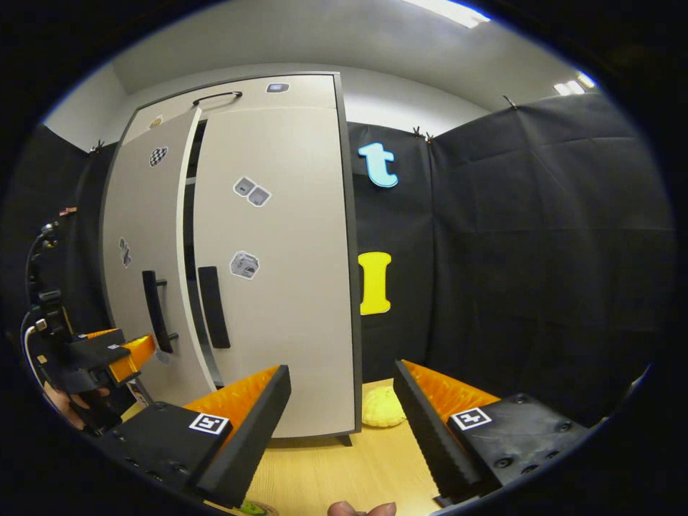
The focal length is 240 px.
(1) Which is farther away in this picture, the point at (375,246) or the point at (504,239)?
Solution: point at (375,246)
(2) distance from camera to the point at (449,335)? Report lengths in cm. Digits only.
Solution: 104.1
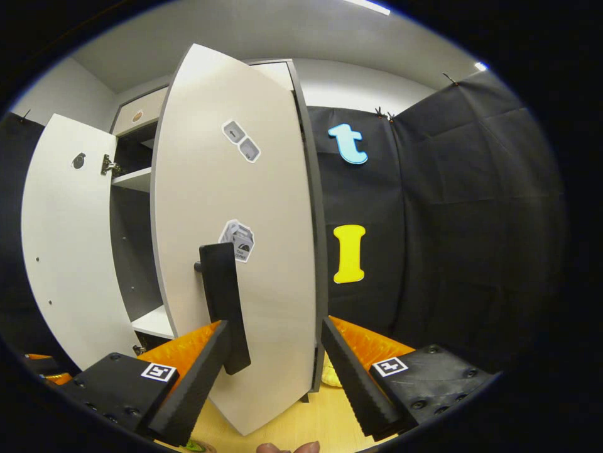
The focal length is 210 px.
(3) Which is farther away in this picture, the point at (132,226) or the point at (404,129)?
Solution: point at (404,129)
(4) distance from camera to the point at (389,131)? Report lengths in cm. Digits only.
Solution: 108.8
